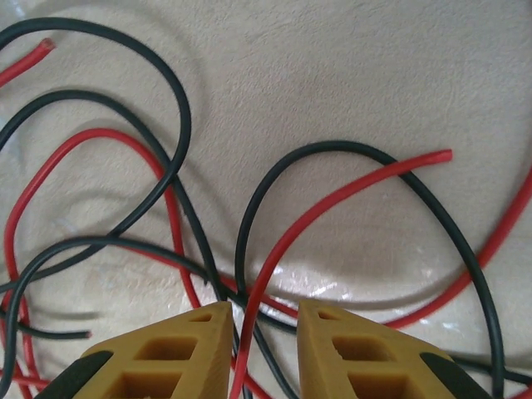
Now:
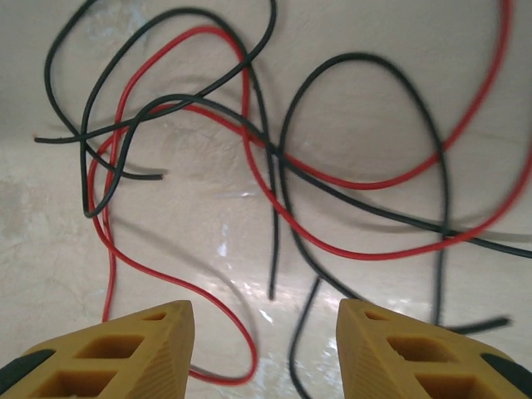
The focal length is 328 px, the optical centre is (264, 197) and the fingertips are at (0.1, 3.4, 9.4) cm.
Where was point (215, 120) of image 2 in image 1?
[143, 255]
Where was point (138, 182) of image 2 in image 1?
[64, 339]
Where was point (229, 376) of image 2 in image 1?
out of view
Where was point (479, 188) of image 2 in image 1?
out of view
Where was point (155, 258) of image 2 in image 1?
out of view
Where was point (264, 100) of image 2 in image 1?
[204, 218]
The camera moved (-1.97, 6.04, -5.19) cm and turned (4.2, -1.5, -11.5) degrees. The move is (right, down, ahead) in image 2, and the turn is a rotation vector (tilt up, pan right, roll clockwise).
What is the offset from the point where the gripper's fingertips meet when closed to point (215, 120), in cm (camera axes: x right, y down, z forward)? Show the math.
Match in image 1: (143, 255)
Lens distortion: small
Without the rotation = (143, 255) rotated by (-4.2, 1.5, 11.5) degrees = (140, 255)
Shift in y = 255 - 120 = 135 px
Pixels from centre = 255 - 197 = 58 px
Depth = (focal length × move down - pixels from centre × move ahead) / shift = (328 × 6.04 - 58 × (-5.19)) / 135 = (1981.12 - (-301.02)) / 135 = 2282.14 / 135 = 16.9 cm
Right of the camera = (x - centre x) × depth / focal length = (215 - 264) × 16.9 / 328 = -2.5 cm
Down from the camera = (y - centre y) × depth / focal length = (120 - 197) × 16.9 / 328 = -4.0 cm
From the fingertips = (right, down, depth) - fingertips = (-2.5, -4.0, 16.9) - (0.1, 3.4, 9.4) = (-2.6, -7.4, 7.5) cm
Between the fingers? no
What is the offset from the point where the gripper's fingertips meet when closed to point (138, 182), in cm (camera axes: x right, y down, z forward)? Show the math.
Match in image 1: (64, 339)
Lens distortion: small
Without the rotation = (64, 339) rotated by (-4.2, 1.5, 11.5) degrees = (43, 322)
Shift in y = 322 - 182 = 140 px
Pixels from centre = 322 - 197 = 125 px
Depth = (focal length × move down - pixels from centre × move ahead) / shift = (328 × 6.04 - 125 × (-5.19)) / 140 = (1981.12 - (-648.75)) / 140 = 2629.87 / 140 = 18.8 cm
Right of the camera = (x - centre x) × depth / focal length = (138 - 264) × 18.8 / 328 = -7.2 cm
Down from the camera = (y - centre y) × depth / focal length = (182 - 197) × 18.8 / 328 = -0.9 cm
From the fingertips = (right, down, depth) - fingertips = (-7.2, -0.9, 18.8) - (0.1, 3.4, 9.4) = (-7.3, -4.3, 9.4) cm
Between the fingers? no
